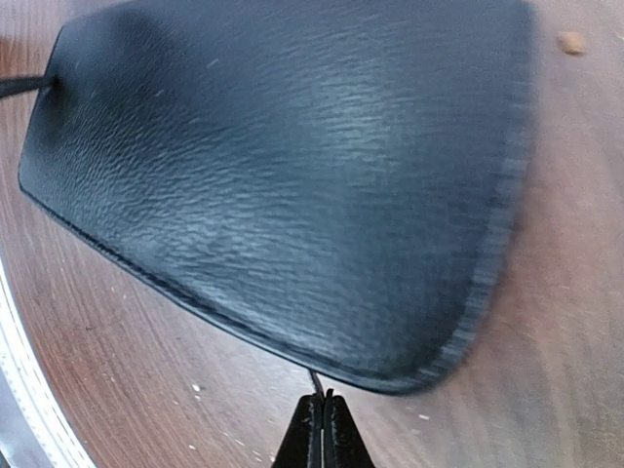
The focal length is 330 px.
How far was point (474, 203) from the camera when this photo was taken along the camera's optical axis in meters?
0.088

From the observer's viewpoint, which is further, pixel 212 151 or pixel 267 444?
pixel 267 444

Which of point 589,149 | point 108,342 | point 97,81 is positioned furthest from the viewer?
point 108,342

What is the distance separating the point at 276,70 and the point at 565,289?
0.387 feet

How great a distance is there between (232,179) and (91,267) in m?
0.112

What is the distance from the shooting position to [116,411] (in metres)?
0.161

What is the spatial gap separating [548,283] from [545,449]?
73 mm

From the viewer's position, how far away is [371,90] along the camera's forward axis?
89 mm

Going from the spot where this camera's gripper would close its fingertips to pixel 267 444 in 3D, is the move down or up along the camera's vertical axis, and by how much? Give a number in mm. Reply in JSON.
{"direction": "down", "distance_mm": 41}

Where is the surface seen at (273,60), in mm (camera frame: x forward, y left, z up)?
(95, 14, 55)

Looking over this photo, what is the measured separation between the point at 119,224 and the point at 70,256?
0.069 meters

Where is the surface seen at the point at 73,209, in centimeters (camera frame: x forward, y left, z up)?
(14.1, 12.8, 1.2)

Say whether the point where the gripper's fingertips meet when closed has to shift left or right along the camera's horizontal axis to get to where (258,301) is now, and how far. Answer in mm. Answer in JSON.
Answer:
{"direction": "left", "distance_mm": 21}

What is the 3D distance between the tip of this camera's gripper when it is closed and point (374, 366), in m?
0.022

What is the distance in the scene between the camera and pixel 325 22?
9.0 centimetres

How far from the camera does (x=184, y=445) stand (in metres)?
0.144

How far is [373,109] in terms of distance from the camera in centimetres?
9.0

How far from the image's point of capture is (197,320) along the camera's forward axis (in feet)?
0.423

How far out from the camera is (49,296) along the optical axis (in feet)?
0.561

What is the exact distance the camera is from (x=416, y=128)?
0.088 m

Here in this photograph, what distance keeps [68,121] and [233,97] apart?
11.1 cm

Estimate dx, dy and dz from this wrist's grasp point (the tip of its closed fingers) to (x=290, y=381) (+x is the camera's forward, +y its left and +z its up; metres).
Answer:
(0.027, 0.012, -0.004)

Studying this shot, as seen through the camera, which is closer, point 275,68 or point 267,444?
point 275,68

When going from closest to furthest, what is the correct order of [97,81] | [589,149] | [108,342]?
[589,149], [97,81], [108,342]

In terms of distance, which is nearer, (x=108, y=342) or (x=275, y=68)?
(x=275, y=68)

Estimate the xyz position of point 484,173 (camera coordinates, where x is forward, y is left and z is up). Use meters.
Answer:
(0.087, -0.049, 0.017)

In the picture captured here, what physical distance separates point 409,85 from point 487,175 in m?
0.035
